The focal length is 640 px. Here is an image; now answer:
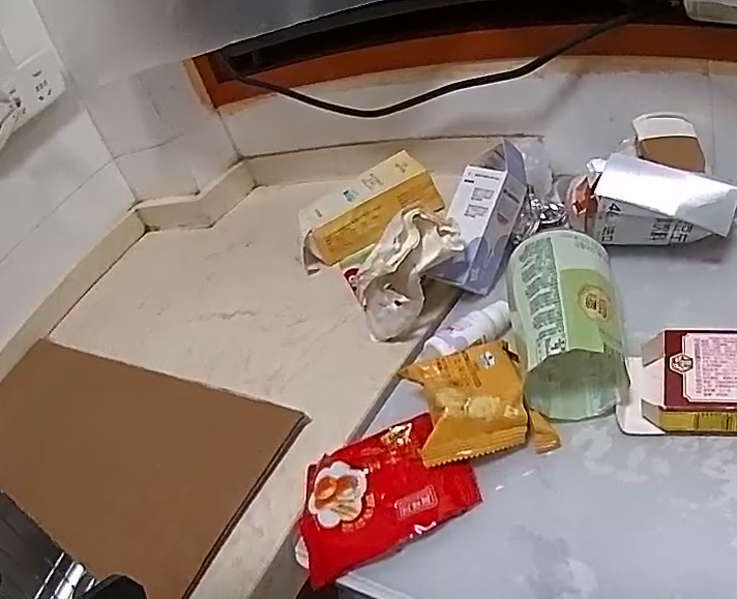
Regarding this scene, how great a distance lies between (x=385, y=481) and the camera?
13.33 inches

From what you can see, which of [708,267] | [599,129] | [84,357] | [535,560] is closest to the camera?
[535,560]

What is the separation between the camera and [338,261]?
1.886 ft

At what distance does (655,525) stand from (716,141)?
0.320 metres

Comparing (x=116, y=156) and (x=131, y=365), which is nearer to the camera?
(x=131, y=365)

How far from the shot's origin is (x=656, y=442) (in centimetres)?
30.4

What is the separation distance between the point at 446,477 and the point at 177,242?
0.566 meters

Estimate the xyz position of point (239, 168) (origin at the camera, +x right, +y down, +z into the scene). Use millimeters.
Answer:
(-169, -173, 799)

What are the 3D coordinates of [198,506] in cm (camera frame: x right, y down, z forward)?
(-11.7, 12.7, 39.6)

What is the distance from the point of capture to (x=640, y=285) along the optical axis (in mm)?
404

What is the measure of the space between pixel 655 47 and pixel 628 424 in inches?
11.51

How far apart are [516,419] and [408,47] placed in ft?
1.241

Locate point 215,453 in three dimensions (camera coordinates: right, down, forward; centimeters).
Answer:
(-10.9, 10.0, 42.7)

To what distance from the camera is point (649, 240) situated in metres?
0.411

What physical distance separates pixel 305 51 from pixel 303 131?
97mm

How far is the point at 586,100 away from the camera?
49.0 centimetres

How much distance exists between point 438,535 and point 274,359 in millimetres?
222

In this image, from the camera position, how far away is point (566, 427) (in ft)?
1.104

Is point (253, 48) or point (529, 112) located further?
point (253, 48)

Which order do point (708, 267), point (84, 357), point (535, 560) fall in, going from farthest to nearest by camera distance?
point (84, 357), point (708, 267), point (535, 560)

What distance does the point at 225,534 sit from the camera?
369mm

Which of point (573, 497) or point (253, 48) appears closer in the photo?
point (573, 497)

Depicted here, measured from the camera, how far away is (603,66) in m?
0.462
